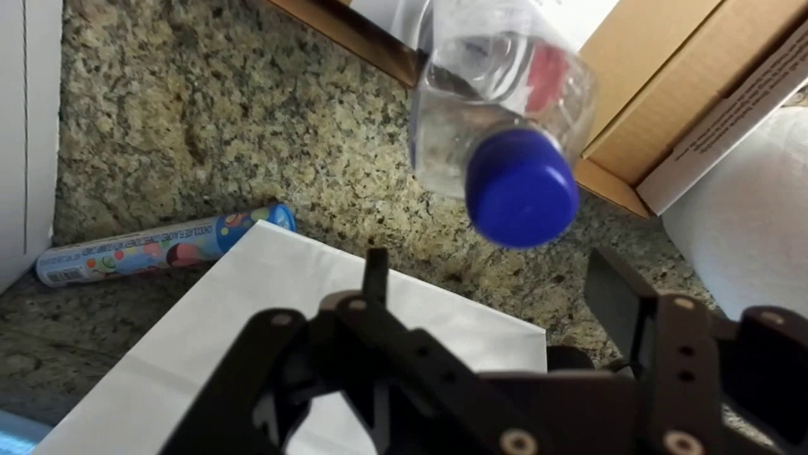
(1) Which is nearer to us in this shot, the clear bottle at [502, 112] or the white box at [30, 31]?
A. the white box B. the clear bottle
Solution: B.
